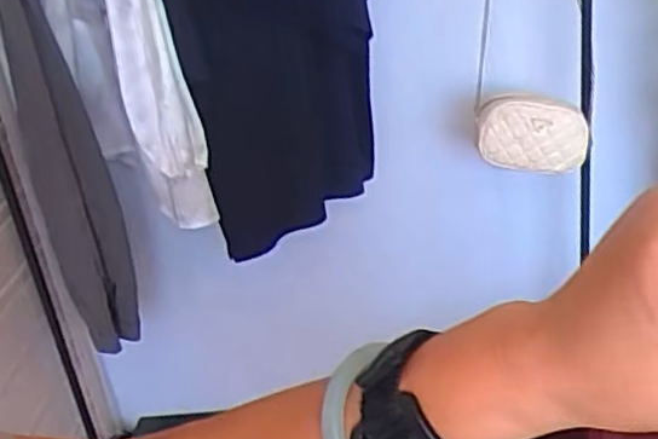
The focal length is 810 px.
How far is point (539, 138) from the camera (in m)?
1.342
